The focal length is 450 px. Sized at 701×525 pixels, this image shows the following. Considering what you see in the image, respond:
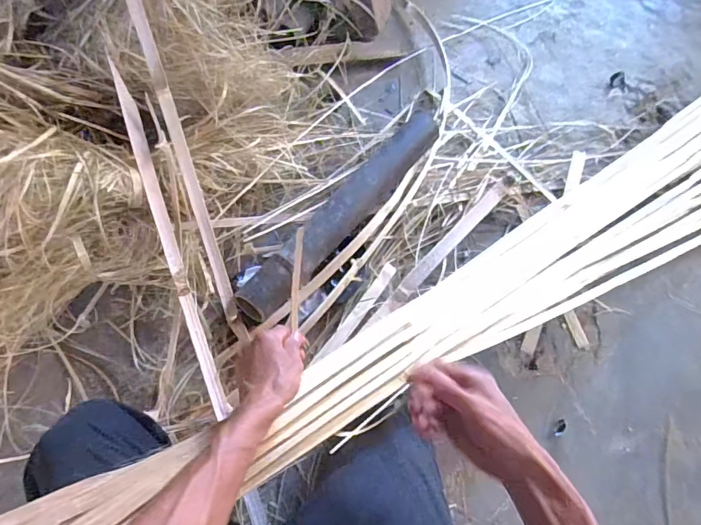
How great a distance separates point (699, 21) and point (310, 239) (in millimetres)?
1143

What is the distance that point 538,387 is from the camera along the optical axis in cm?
75.6

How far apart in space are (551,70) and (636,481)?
2.804ft

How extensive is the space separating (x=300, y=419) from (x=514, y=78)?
0.918 metres

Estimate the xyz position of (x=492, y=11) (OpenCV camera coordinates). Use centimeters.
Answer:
(35.1, -62.6, 115.4)

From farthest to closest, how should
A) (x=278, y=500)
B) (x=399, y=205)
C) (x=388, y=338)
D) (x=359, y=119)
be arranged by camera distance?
(x=359, y=119), (x=399, y=205), (x=278, y=500), (x=388, y=338)

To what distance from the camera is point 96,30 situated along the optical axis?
68.0 centimetres

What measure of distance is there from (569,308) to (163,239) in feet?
2.209

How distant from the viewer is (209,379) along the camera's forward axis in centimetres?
63.5

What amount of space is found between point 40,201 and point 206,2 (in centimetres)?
39.7

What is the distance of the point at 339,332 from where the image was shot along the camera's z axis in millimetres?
749

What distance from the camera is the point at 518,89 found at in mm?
1039

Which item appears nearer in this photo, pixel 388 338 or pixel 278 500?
pixel 388 338

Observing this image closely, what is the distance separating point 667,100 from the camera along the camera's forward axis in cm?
105.4

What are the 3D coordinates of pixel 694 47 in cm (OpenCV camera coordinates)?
(80.3, -50.4, 112.1)

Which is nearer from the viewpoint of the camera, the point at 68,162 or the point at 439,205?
the point at 68,162

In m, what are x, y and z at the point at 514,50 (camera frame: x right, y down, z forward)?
(0.382, -0.497, 1.090)

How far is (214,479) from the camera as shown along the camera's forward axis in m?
0.324

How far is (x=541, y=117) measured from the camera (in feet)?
3.288

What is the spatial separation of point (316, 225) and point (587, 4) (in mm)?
987

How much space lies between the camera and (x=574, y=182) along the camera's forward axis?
90.0 cm

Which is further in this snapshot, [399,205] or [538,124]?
[538,124]

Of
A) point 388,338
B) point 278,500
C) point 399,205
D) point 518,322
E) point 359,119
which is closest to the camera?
point 388,338
